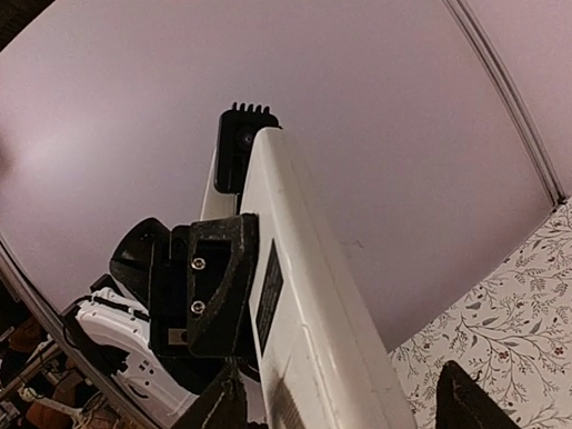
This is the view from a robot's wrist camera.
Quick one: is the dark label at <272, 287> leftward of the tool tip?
yes
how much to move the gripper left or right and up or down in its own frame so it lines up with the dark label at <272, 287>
Go 1.8 centimeters to the left and 2.0 centimeters up.
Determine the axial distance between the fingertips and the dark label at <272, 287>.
Close to 1.7 centimeters.
